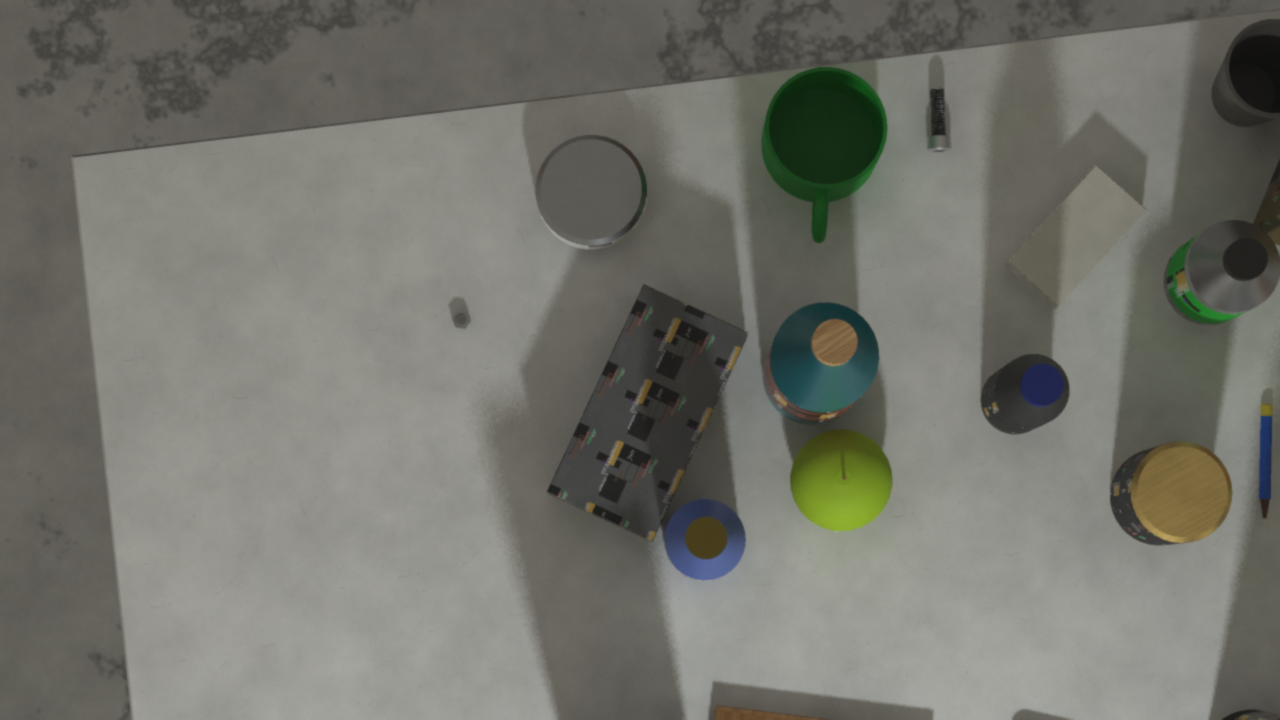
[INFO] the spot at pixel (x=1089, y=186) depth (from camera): 2.27 m
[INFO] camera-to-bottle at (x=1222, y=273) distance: 2.15 m
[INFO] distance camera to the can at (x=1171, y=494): 2.17 m
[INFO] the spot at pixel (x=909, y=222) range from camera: 2.29 m
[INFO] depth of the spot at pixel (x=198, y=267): 2.29 m
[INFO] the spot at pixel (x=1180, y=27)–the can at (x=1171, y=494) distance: 0.38 m
